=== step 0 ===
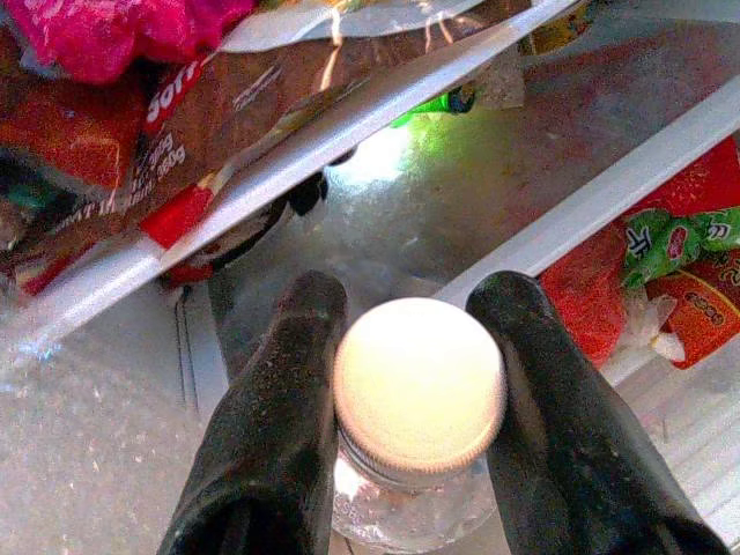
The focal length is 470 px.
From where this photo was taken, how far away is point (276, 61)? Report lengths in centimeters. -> 14 cm.
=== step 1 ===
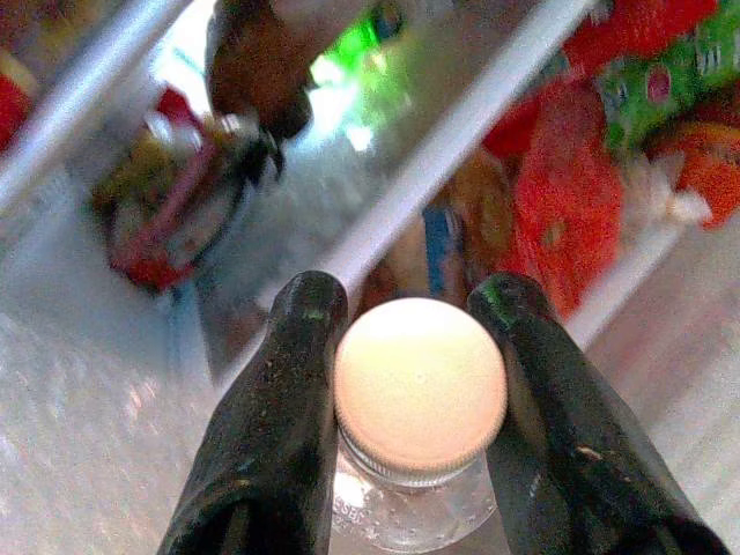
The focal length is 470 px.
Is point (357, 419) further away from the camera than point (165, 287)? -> Nope
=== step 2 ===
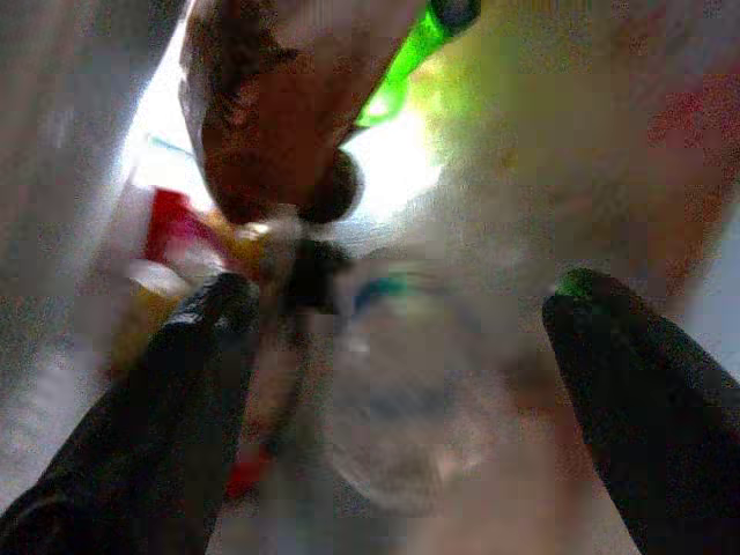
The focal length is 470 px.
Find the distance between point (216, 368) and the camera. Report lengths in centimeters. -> Approximately 7 cm.
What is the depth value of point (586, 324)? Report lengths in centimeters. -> About 8 cm.
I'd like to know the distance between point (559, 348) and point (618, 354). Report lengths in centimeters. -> ~2 cm
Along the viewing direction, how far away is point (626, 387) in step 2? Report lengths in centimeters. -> It's 7 cm away.
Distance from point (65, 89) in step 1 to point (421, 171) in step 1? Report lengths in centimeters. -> roughly 15 cm
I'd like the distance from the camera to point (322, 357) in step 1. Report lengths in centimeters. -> It's about 7 cm away.
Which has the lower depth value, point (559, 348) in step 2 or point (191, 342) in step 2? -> The nearer one is point (191, 342) in step 2.
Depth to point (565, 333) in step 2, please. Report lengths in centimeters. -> Maybe 9 cm.
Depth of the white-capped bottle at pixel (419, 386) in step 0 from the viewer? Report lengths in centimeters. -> It's roughly 7 cm from the lens.
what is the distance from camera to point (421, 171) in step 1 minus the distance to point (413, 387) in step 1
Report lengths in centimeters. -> That's about 16 cm.
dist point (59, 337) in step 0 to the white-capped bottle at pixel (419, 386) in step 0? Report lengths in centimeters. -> Around 14 cm, point to point.
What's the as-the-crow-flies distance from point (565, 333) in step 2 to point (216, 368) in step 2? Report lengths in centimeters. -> Looks like 7 cm.
